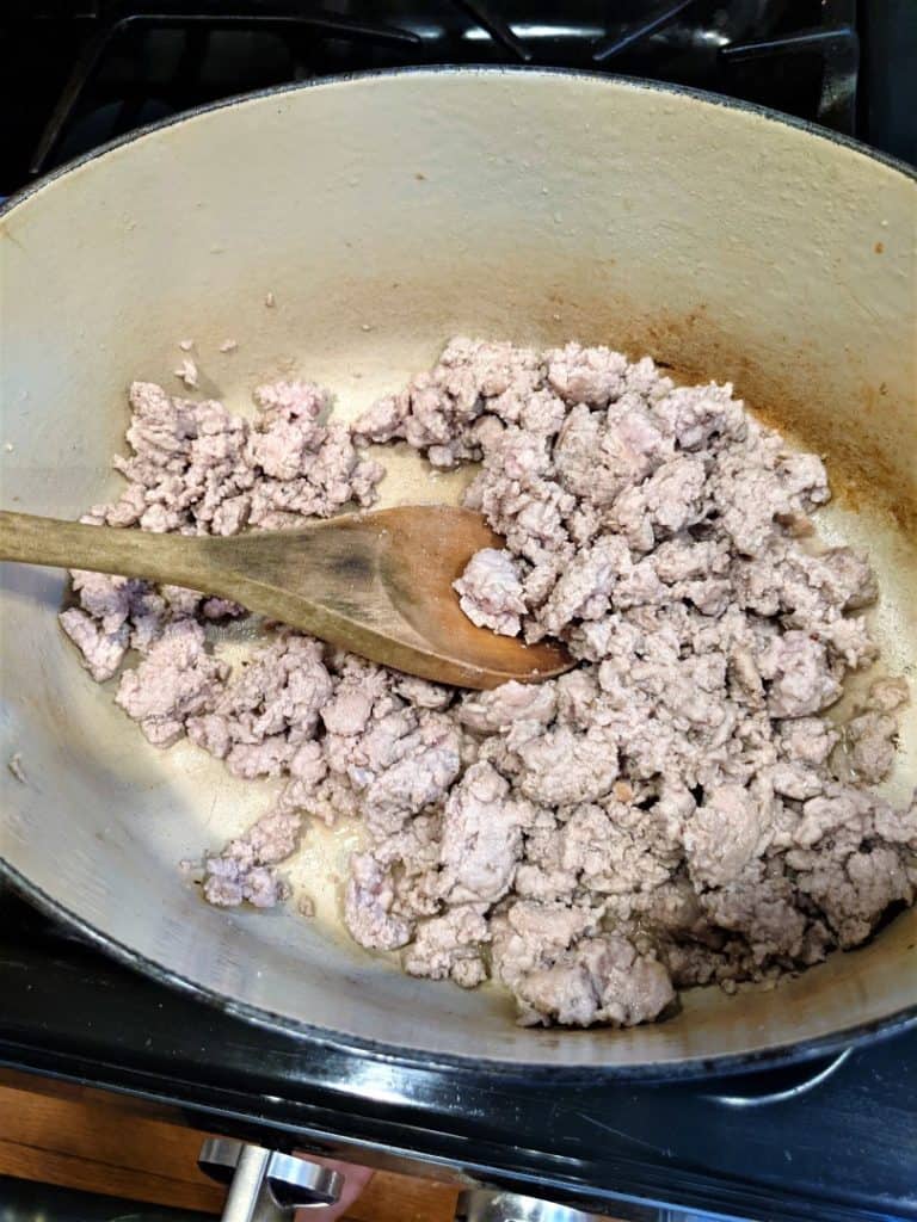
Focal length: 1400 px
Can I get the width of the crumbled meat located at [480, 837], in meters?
approximately 0.024 meters
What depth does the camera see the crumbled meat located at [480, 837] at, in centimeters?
approximately 42.2 centimeters
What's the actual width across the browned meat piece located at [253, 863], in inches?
approximately 0.9 inches
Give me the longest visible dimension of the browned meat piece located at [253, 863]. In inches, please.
approximately 1.5 inches
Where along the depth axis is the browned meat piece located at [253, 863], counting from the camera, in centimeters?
approximately 43.6 centimeters
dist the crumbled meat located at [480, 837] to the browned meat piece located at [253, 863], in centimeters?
approximately 7.3 centimeters
